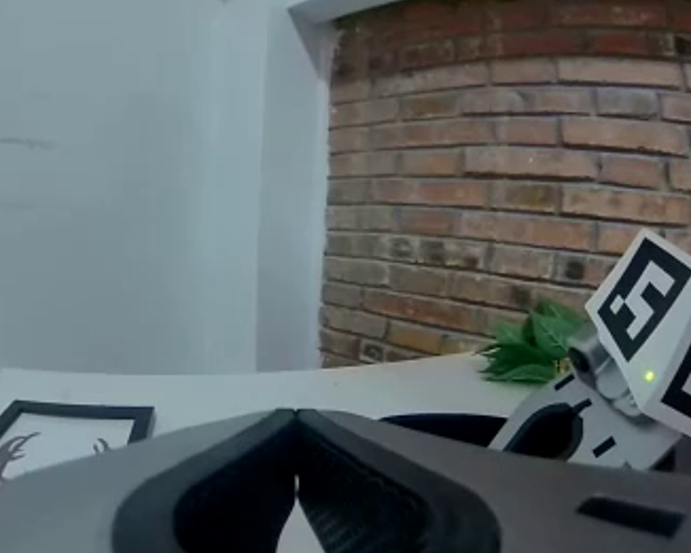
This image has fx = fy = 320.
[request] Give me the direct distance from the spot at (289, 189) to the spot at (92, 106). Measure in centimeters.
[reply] ~40.4 centimeters
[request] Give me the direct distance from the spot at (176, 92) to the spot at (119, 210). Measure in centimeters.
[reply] ~26.6 centimeters
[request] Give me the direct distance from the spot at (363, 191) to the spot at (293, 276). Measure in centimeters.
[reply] ~24.1 centimeters
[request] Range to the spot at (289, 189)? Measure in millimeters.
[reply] ~639 millimeters
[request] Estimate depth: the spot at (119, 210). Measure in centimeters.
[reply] ~46.1 centimeters
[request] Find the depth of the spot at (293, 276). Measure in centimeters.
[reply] ~69.0 centimeters
